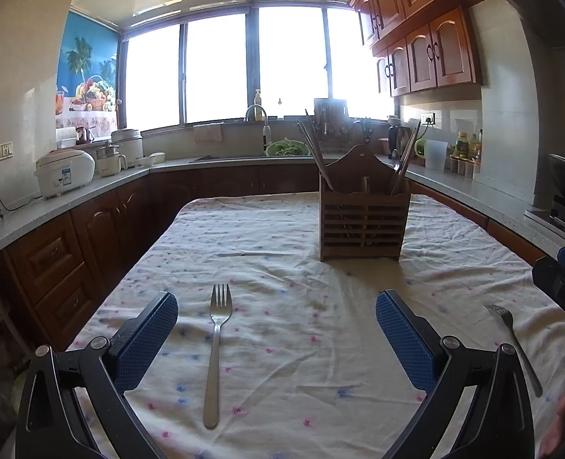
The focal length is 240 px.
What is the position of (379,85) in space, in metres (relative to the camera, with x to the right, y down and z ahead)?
(0.819, -1.181, 1.618)

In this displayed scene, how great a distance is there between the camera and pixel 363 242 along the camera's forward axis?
37.6 centimetres

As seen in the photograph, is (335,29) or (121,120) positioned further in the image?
(121,120)

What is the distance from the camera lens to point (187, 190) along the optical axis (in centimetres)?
139.4

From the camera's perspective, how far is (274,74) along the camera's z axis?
5.821ft

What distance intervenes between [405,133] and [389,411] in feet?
5.225

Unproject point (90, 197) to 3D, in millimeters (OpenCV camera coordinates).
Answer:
(-852, -136, 810)

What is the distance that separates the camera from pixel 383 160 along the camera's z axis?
1342 mm

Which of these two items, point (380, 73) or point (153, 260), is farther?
point (380, 73)

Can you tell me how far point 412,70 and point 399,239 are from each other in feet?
4.599

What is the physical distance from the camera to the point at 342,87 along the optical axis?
71.82 inches

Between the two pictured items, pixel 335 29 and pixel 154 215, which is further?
pixel 335 29

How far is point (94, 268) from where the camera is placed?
0.834 metres

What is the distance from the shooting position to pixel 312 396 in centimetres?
17.3

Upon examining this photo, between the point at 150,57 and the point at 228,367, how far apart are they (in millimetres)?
2590

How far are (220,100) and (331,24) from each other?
127.9 cm

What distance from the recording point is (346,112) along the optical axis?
1614mm

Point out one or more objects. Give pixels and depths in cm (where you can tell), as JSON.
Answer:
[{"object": "white floral cloth", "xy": [287, 262], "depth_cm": 38.6}, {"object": "steel fork", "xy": [217, 349], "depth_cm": 22.0}, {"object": "rice cooker", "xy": [65, 173]}, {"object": "wooden slatted utensil holder", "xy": [364, 224], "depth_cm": 36.4}]
